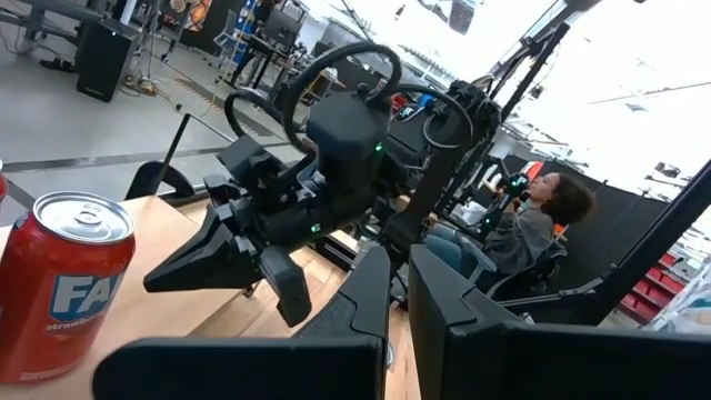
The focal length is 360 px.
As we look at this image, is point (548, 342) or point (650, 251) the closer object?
point (548, 342)

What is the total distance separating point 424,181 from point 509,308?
31.3cm

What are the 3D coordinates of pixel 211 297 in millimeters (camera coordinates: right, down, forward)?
(-168, 108, 411)

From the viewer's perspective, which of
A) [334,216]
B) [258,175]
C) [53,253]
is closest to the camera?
[53,253]

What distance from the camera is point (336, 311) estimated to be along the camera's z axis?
0.065 m

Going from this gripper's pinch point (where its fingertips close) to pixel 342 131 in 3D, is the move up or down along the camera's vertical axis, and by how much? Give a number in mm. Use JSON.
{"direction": "up", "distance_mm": 75}

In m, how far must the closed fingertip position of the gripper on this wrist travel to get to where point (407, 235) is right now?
0.583

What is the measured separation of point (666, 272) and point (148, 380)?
674.0 centimetres

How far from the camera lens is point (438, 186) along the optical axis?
628 mm

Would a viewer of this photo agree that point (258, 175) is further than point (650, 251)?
No

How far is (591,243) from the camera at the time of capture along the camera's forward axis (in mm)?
3474

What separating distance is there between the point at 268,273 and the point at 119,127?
333.8 centimetres

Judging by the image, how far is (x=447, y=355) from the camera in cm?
6.4

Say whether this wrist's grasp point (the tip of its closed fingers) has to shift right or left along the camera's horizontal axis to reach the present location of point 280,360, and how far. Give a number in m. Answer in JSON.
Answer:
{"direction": "left", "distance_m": 0.018}

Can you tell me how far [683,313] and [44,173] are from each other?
3.791m

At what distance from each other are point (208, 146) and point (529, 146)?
4.038 metres

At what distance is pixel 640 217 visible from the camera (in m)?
3.248

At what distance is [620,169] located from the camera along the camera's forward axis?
4.474 metres

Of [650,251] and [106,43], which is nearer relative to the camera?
[650,251]

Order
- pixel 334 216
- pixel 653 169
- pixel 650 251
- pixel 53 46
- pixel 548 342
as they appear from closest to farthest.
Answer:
1. pixel 548 342
2. pixel 334 216
3. pixel 650 251
4. pixel 53 46
5. pixel 653 169

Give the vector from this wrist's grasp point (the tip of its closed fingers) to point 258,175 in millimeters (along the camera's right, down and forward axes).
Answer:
(-87, -41, 168)

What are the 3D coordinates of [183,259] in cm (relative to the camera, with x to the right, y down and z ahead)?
(-14.0, 4.6, 28.9)

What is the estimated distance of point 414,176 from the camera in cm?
38.5

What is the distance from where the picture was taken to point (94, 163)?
7.496ft

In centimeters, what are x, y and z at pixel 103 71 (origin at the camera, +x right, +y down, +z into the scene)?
(-223.8, -115.7, 313.6)

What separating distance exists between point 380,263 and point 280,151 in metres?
4.553

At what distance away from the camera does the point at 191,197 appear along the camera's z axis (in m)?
0.642
